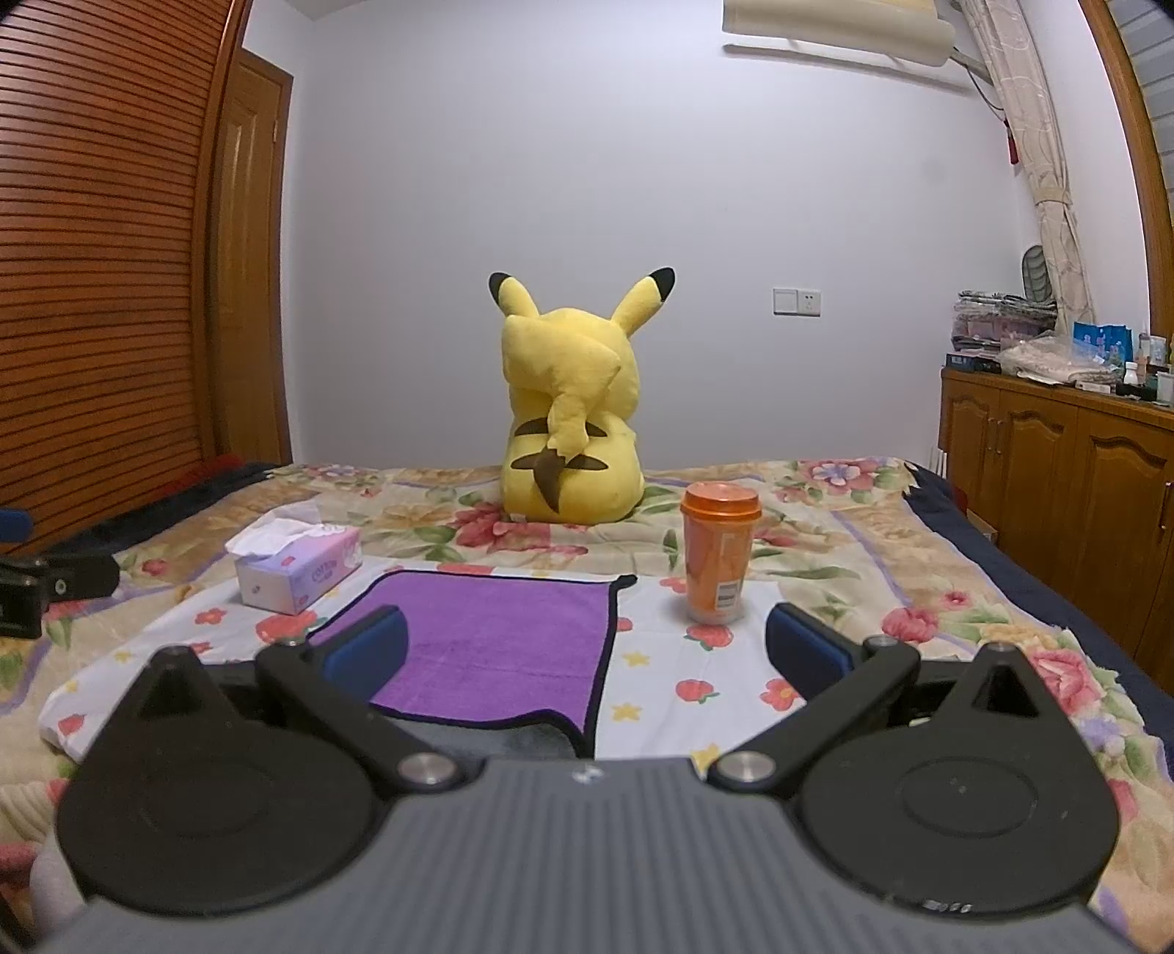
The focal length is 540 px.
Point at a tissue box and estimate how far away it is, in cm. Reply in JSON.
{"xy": [287, 581], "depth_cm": 51.7}
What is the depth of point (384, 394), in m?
1.943
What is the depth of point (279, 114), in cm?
158.6
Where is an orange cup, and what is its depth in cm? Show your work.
Location: (719, 511)
Edges: (721, 482), (721, 623)
Apparent size = 623 - 482 = 141 px
Physical size: about 14.4 cm
Distance from the camera = focal length * physical size / apparent size = 540 * 14.4 / 141 = 55.1 cm
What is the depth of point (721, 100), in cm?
153.5
